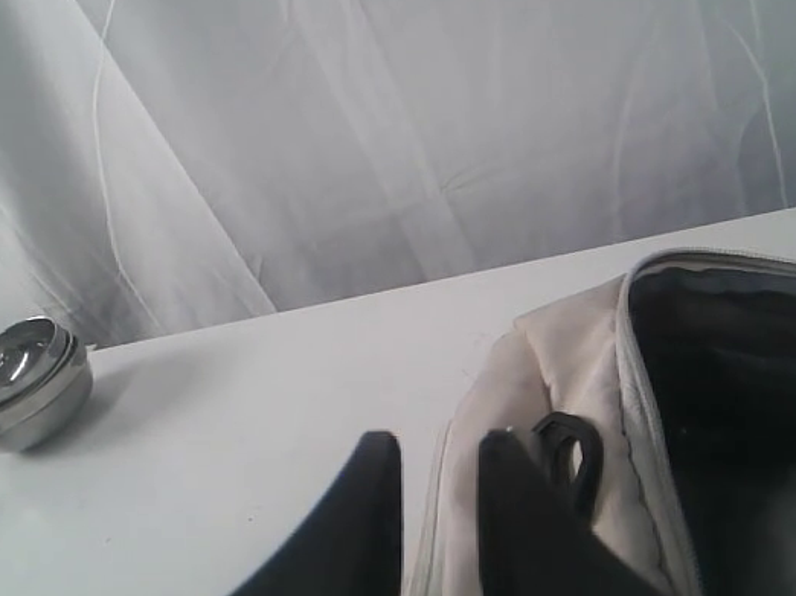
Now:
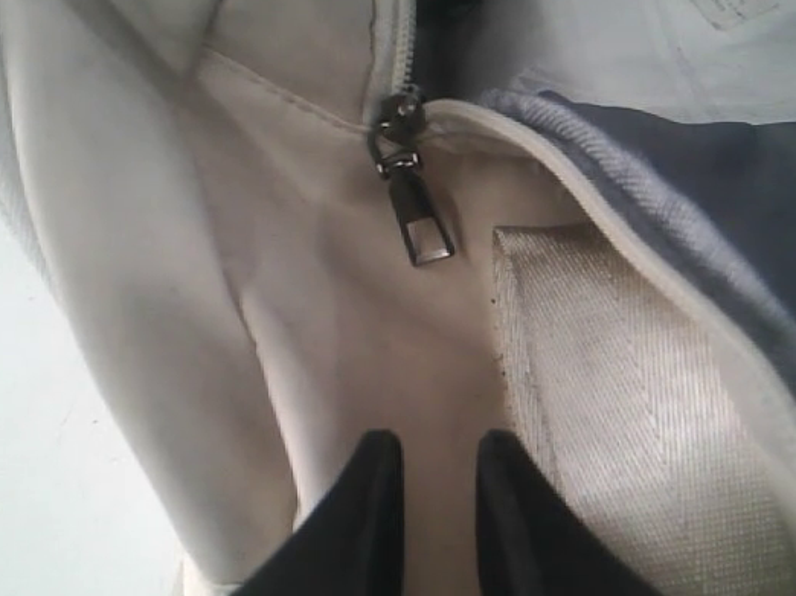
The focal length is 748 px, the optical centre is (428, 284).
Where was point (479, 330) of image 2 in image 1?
out of view
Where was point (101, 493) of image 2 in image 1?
out of view
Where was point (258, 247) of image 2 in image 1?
out of view
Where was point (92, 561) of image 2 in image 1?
out of view
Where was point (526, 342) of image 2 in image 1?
out of view
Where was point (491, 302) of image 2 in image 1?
out of view
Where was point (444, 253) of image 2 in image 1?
out of view
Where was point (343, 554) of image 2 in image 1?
on the gripper
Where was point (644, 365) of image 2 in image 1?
out of view
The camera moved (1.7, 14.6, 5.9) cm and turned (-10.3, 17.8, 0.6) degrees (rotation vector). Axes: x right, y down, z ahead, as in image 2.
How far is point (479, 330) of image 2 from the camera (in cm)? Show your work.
In image 1: out of view, so can't triangulate
Estimated depth ≈ 14.9 cm
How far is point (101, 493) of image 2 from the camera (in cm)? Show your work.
In image 1: out of view, so can't triangulate
Estimated depth ≈ 26.3 cm
